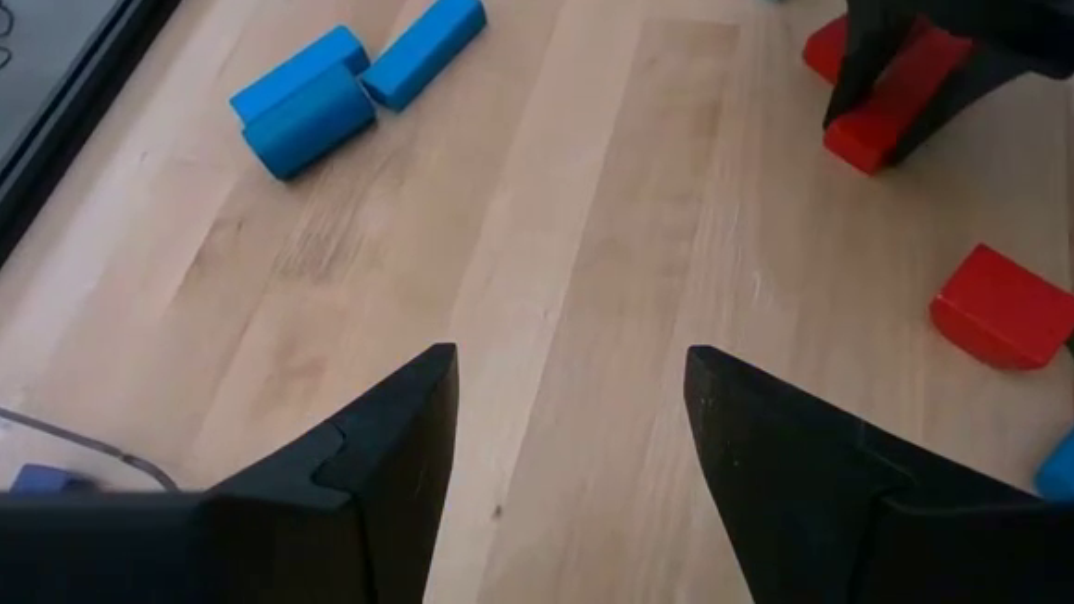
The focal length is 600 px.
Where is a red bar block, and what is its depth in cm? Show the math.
Pixel: (1006, 315)
Endpoints: (980, 358), (1028, 272)
Span in the image = √((1028 - 980)² + (358 - 272)²) = 98 px
Physical span ≈ 3.4 cm
Distance from the camera = focal length × physical span / span in the image = 600 × 3.4 / 98 = 20.8 cm
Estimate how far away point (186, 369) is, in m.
0.275
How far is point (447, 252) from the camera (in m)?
0.277
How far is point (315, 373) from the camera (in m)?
0.263
